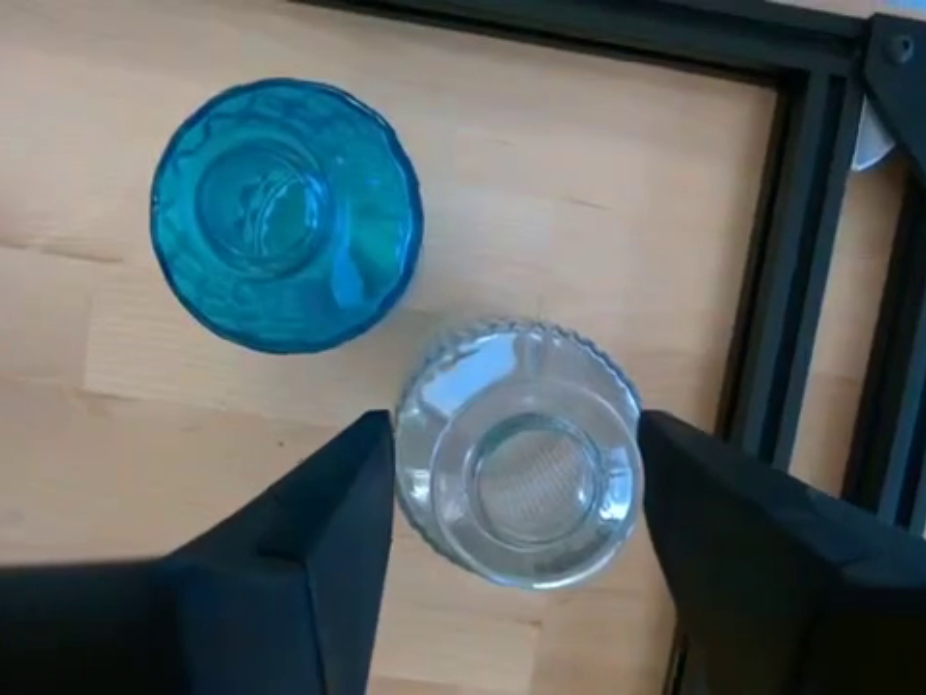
is the teal vase thinner than 3 cm across No
Which is the more distant of the black frame rail and the teal vase? Tell me briefly. The black frame rail is deeper.
how far is it the teal vase at (284,213) to the black frame rail at (805,290)
No need to be exact. Tell me briefly. Estimated: 18 cm.
